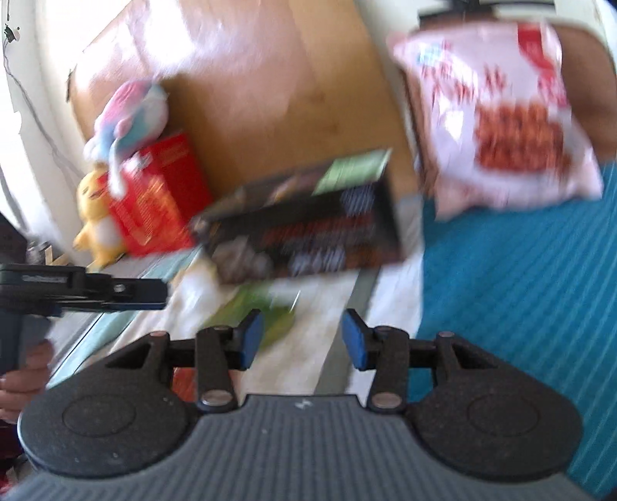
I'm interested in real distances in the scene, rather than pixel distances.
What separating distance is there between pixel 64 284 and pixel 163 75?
44.4 cm

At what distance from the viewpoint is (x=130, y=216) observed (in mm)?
488

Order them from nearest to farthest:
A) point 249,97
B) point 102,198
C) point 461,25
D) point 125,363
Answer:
point 125,363 → point 461,25 → point 249,97 → point 102,198

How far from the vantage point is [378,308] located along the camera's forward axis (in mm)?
195

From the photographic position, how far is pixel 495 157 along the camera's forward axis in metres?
0.22

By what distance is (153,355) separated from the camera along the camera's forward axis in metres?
0.07

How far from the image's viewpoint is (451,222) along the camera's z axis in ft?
0.85

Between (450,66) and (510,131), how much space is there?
9.4cm

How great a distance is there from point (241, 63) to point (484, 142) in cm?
35.3

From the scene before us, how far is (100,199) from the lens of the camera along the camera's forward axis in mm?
495

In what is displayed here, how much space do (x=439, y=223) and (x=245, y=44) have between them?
0.37m

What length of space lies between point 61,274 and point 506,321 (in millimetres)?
300

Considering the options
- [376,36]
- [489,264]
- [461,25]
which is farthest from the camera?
[376,36]

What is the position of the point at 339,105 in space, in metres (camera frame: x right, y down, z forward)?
(0.054, -0.195, 0.363)

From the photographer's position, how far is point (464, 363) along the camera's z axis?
0.07 meters

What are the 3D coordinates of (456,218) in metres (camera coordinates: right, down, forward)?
(0.156, -0.027, 0.258)

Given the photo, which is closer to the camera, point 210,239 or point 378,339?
point 378,339

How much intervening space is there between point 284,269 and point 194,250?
25.8 cm

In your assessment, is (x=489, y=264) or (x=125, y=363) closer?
(x=125, y=363)

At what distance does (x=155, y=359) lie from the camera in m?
0.07

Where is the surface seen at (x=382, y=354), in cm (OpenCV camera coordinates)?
(2.4, 3.2, 7.7)

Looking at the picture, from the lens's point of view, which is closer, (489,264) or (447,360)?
(447,360)

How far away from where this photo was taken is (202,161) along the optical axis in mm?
496
